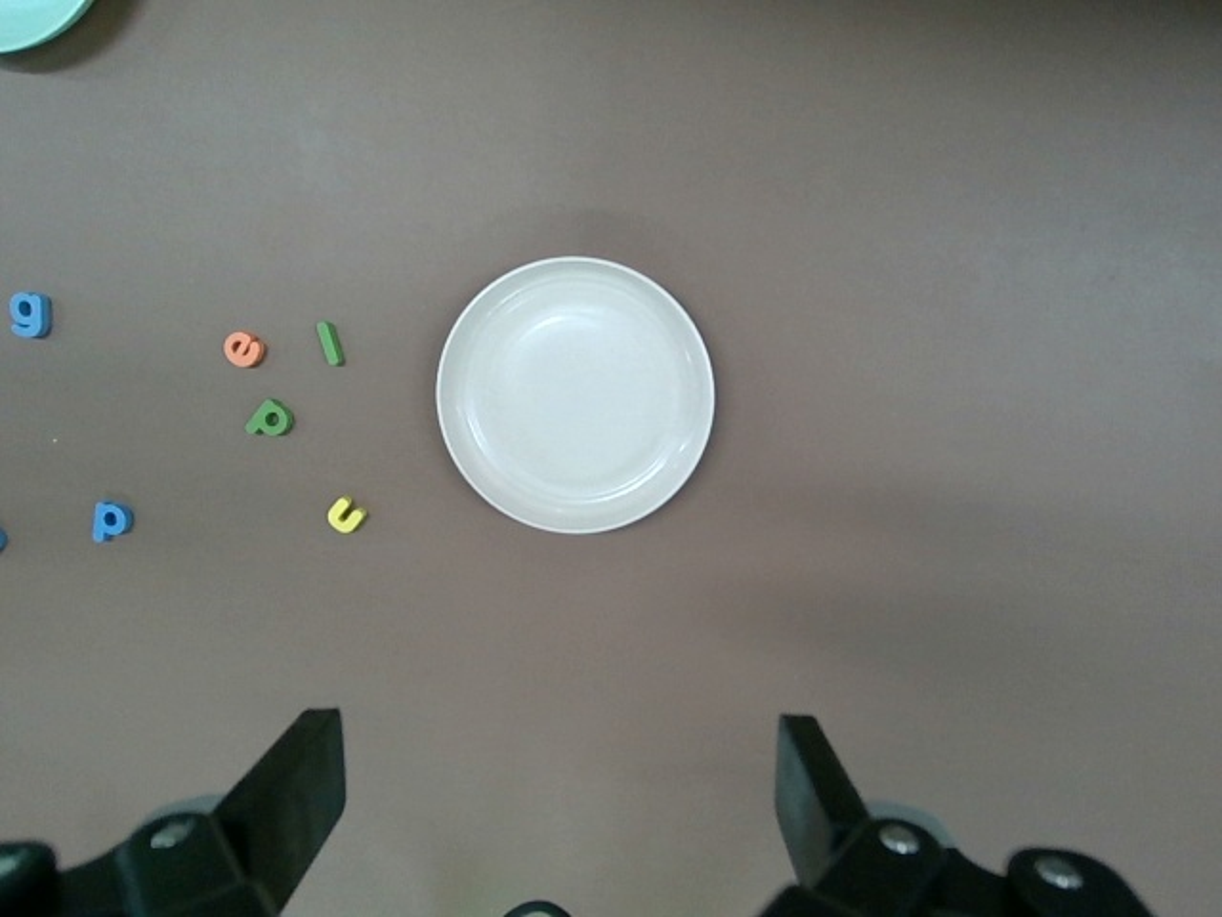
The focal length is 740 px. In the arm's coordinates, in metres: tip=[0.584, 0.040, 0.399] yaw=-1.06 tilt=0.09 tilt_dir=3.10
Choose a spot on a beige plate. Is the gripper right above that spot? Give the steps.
Beige plate: at (575, 394)
Spot straight below the gripper: (619, 440)
Offset right in the picture ≈ -0.032 m
Offset up in the picture ≈ 0.035 m
Picture right, in the arm's axes = (cos(yaw), sin(yaw)) = (cos(-1.06), sin(-1.06)) = (0.489, -0.872)
Picture up, in the arm's axes = (-sin(yaw), cos(yaw)) = (0.872, 0.489)
Move = offset right × picture right + offset up × picture up = -0.032 × (0.489, -0.872) + 0.035 × (0.872, 0.489) = (0.015, 0.045) m
Target = tip + move = (0.584, 0.040) + (0.015, 0.045) = (0.599, 0.085) m
Length of the move = √(0.015² + 0.045²) = 0.047 m
Lined up (within 0.02 m)? 0.047 ≥ 0.02, so no
